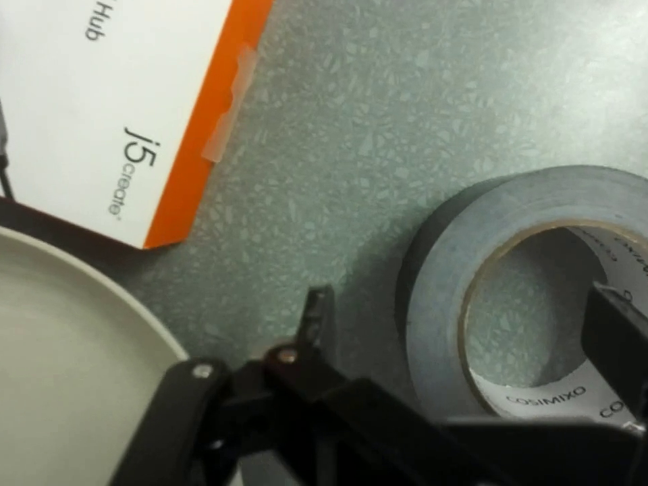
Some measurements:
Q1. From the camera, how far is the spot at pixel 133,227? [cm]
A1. 18.1 centimeters

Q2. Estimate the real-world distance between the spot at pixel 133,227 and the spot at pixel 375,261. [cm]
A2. 9.9 centimeters

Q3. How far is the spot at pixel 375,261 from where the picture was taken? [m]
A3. 0.220 meters

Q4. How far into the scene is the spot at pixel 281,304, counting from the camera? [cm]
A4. 22.4 centimeters

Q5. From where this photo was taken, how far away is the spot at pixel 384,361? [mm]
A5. 223 millimeters

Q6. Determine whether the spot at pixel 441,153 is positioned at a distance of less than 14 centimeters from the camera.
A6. No

